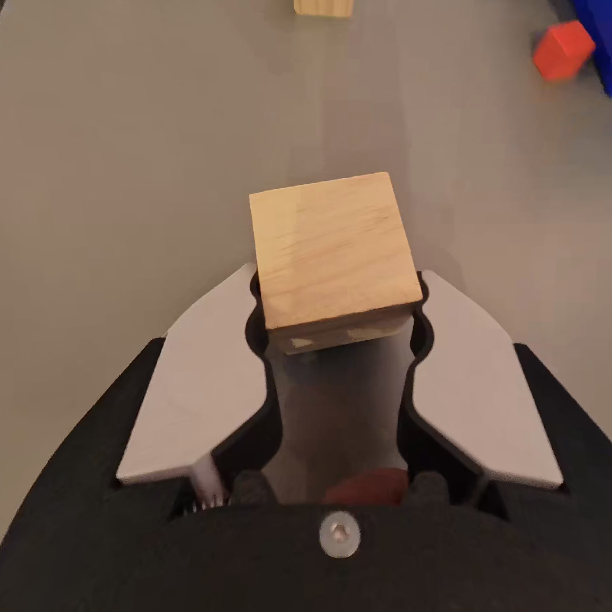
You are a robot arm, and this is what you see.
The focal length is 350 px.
### Tell me: the point at (31, 206) or the point at (308, 227), which is nearer the camera?
1: the point at (308, 227)
2: the point at (31, 206)
1

### What's the distance to the point at (123, 57) from the camera position?
1: 5 inches
2: 9 inches
3: 16 inches
2

### How far is the point at (6, 157) from me, looking through this camera?
1: 13 inches
2: 8 inches
2

